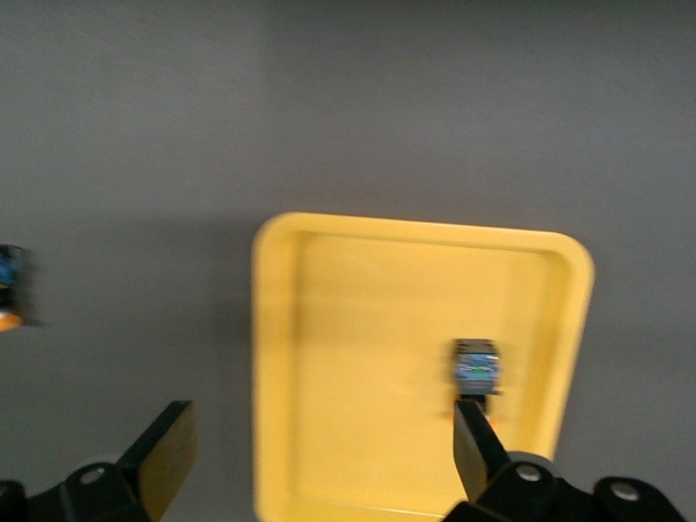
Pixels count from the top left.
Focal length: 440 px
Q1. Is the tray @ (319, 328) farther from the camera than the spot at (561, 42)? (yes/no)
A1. Yes.

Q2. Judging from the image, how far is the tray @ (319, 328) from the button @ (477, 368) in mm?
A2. Estimated: 139 mm.

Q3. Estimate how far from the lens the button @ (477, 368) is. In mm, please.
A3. Somewhere near 364 mm.

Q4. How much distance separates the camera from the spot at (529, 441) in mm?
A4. Its depth is about 404 mm.

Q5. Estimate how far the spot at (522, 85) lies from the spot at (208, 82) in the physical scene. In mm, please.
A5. Somewhere around 243 mm.

